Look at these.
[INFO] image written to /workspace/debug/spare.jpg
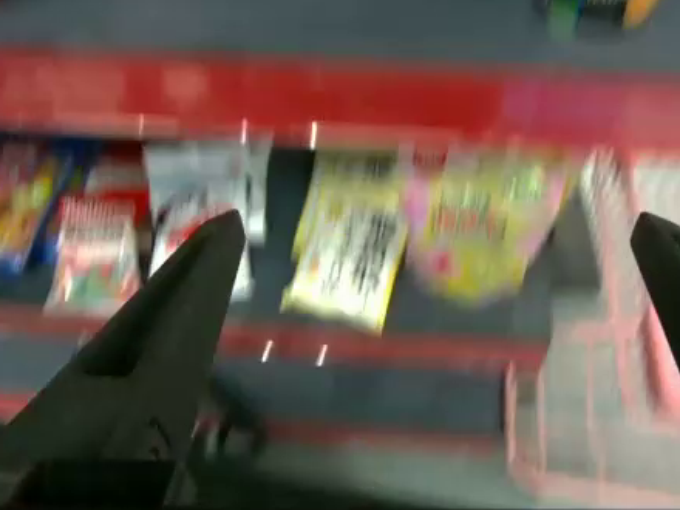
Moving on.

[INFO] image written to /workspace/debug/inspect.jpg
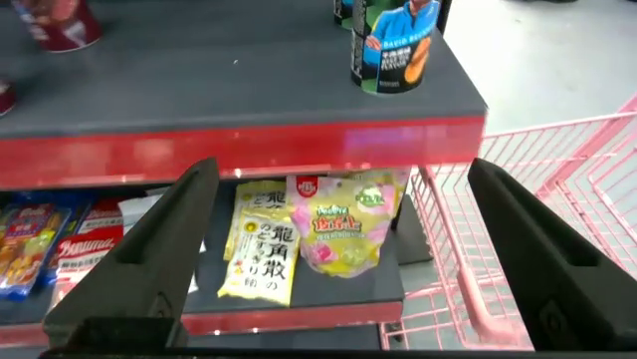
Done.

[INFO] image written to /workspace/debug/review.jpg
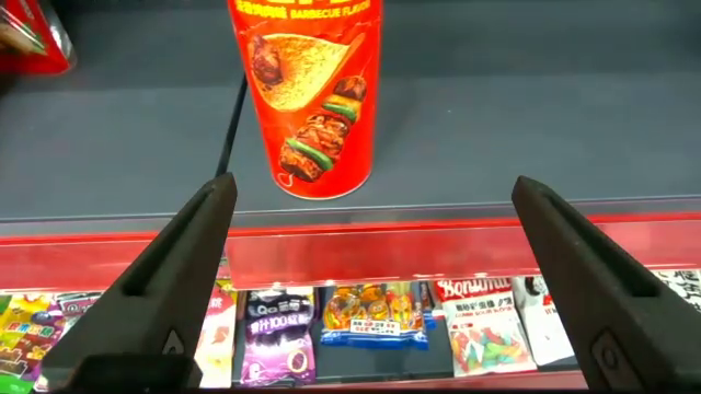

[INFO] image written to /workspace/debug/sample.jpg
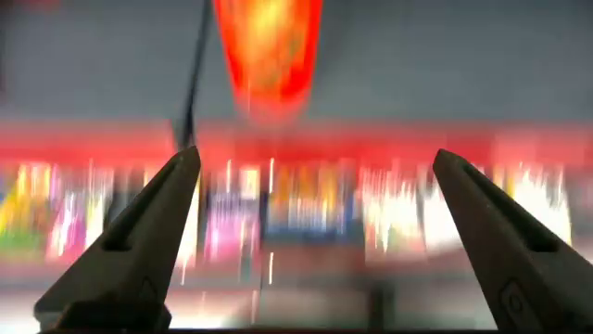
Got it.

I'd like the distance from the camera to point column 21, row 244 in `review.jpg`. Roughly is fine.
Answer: 21 cm
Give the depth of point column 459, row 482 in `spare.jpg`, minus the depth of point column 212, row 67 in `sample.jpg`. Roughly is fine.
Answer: 69 cm
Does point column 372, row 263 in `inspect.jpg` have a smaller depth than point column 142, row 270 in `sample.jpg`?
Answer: no
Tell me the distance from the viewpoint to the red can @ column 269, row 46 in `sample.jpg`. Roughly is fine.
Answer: 18 cm
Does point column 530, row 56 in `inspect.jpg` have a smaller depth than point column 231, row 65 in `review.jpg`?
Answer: no
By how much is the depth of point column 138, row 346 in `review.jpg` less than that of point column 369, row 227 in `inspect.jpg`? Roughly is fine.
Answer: 46 cm
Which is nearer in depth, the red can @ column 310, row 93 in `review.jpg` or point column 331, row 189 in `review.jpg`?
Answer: the red can @ column 310, row 93 in `review.jpg`
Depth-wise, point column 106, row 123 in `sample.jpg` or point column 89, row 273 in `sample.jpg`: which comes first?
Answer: point column 89, row 273 in `sample.jpg`
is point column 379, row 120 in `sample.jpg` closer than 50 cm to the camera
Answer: yes
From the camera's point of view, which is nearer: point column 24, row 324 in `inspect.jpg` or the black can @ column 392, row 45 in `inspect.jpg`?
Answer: the black can @ column 392, row 45 in `inspect.jpg`
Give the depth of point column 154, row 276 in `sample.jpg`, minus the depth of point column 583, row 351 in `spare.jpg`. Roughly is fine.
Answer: -91 cm
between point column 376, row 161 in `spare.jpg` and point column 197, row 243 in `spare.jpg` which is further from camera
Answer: point column 376, row 161 in `spare.jpg`
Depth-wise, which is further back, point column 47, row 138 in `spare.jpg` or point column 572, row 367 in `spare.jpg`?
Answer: point column 572, row 367 in `spare.jpg`
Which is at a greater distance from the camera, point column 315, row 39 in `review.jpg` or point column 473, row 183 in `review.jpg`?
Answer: point column 473, row 183 in `review.jpg`
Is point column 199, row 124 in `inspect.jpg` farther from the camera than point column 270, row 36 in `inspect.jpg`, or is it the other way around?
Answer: point column 270, row 36 in `inspect.jpg`
